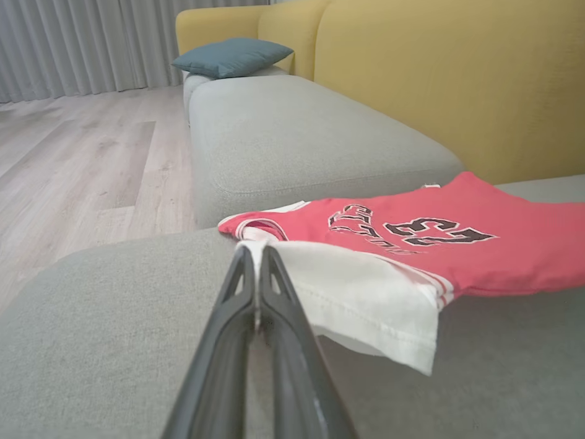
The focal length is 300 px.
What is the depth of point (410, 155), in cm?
61.5
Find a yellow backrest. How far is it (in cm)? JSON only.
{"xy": [504, 71], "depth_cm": 56.0}
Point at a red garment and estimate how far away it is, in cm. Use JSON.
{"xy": [433, 229], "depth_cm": 32.3}
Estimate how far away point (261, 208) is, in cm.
55.0
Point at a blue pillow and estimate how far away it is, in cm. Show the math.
Position in the image: (234, 57)
Edges: (172, 63), (293, 51)
Apparent span = sqrt((293 - 172)**2 + (63 - 51)**2) = 122 px
Physical span ~ 65.4 cm
Distance = focal length * physical span / apparent span = 300 * 65.4 / 122 = 160.8 cm
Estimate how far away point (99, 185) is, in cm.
135.1
